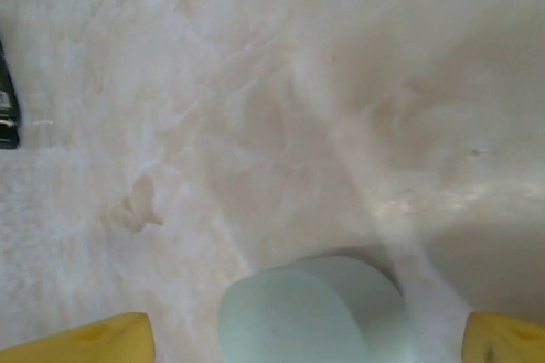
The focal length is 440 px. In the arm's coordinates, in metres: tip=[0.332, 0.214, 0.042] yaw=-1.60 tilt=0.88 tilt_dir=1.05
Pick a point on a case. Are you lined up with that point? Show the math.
Case: at (297, 338)
Going straight down, the gripper lands at: (335, 323)
Offset right in the picture: about -0.011 m
Offset up in the picture: about -0.006 m
Picture right, in the arm's axes = (cos(yaw), sin(yaw)) = (cos(-1.60), sin(-1.60)) = (-0.029, -1.000)
Picture up, in the arm's axes = (-sin(yaw), cos(yaw)) = (1.000, -0.029)
Move = offset right * picture right + offset up * picture up = -0.011 * (-0.029, -1.000) + (-0.006) * (1.000, -0.029) = (-0.006, 0.011) m
Goal = tip + move = (0.332, 0.214) + (-0.006, 0.011) = (0.326, 0.225) m
Distance to move = sqrt((-0.006)^2 + 0.011^2) = 0.013 m
Lined up (within 0.02 m)? 0.013 < 0.02, so yes
